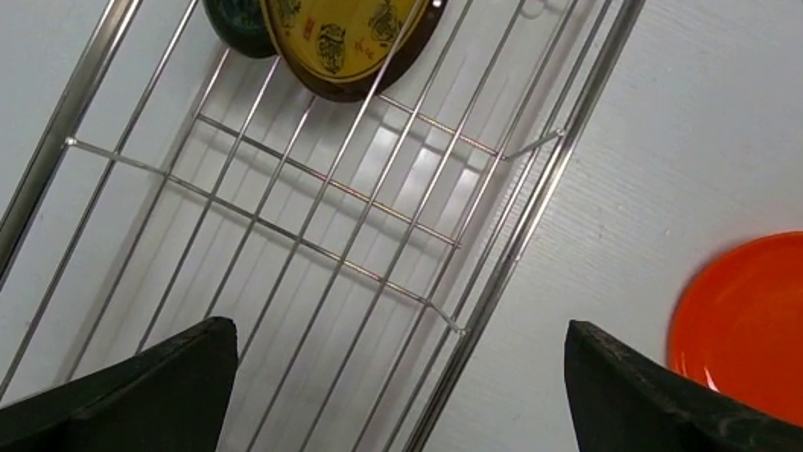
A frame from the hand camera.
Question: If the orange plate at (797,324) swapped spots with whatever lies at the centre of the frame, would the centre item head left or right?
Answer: right

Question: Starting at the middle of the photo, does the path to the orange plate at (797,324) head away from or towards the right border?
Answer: towards

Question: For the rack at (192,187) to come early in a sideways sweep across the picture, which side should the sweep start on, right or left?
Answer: left

